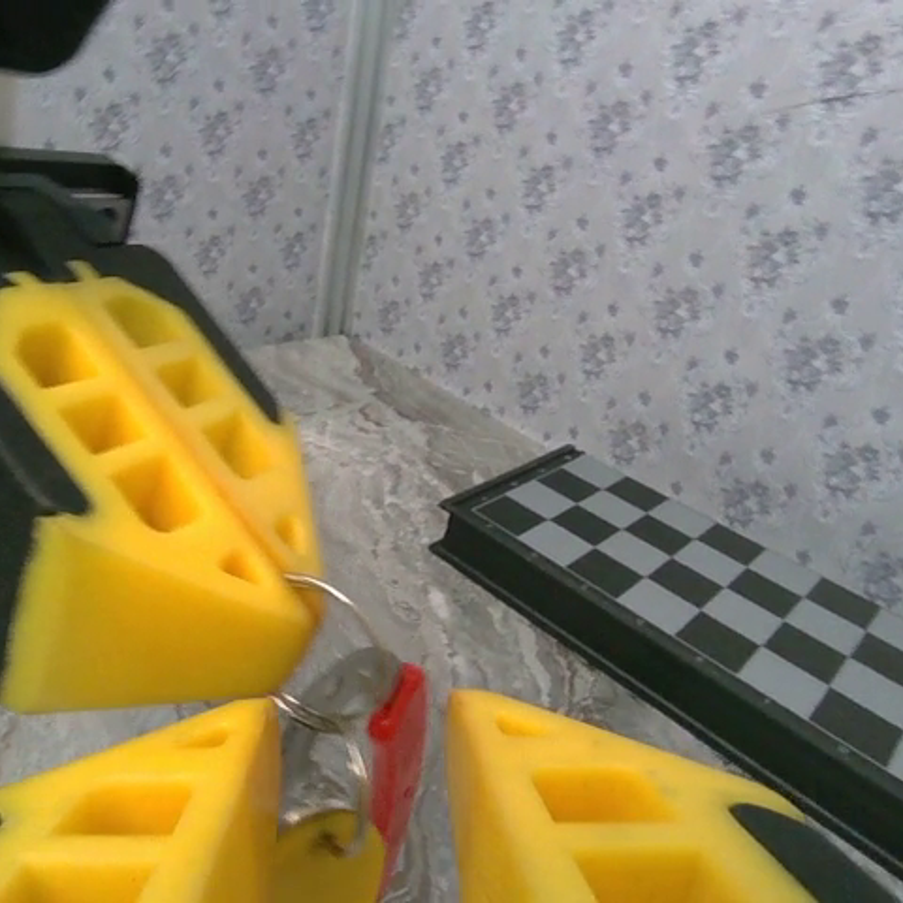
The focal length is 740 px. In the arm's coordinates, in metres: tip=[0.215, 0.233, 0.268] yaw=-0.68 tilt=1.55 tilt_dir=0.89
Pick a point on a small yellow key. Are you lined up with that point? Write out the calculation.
Small yellow key: at (313, 873)
Spot straight below the gripper: (342, 847)
Offset right in the picture ≈ -0.004 m
Offset up in the picture ≈ -0.003 m
Picture right, in the arm's axes = (cos(yaw), sin(yaw)) = (cos(-0.68), sin(-0.68)) = (0.778, -0.629)
Picture up, in the arm's axes = (-sin(yaw), cos(yaw)) = (0.629, 0.778)
Move = offset right · picture right + offset up · picture up = -0.004 · (0.778, -0.629) + (-0.003) · (0.629, 0.778) = (-0.005, 0.000) m
New position = tip + move = (0.215, 0.233) + (-0.005, 0.000) = (0.210, 0.233) m
Length of the move = √((-0.005)² + 0.000²) = 0.005 m
Lined up (within 0.02 m)? 0.005 < 0.02, so yes
